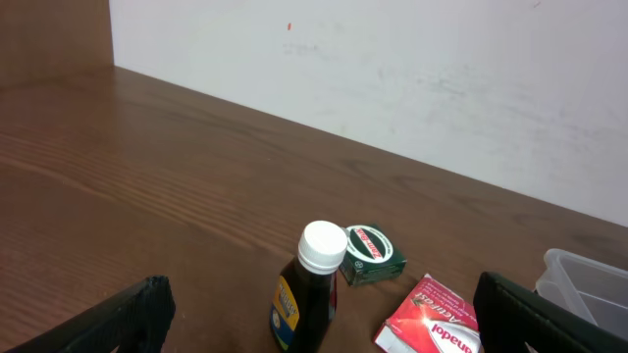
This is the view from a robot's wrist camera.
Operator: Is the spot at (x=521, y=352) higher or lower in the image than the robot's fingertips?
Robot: In the image, the spot at (x=521, y=352) appears lower than the robot's fingertips.
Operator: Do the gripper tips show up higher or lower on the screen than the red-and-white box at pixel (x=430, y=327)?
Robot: The gripper tips are higher in the photo.
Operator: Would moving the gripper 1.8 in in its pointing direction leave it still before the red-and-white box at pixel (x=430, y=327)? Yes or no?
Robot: yes
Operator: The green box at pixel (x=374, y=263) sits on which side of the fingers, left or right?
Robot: The answer is right.
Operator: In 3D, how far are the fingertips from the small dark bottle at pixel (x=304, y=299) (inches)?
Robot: roughly 4.8 in
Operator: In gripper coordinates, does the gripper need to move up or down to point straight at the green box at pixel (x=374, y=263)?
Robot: In the tool frame, pointing straight at the green box at pixel (x=374, y=263) requires the gripper to move down.
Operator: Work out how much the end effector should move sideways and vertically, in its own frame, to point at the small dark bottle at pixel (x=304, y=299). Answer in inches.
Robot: It's 0.3 in to the left and 3.6 in down in the gripper's frame.
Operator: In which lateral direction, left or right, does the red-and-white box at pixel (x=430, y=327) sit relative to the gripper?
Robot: That's right.
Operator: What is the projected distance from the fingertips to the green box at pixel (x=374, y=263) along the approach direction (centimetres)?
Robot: That'd be 17.5 cm.
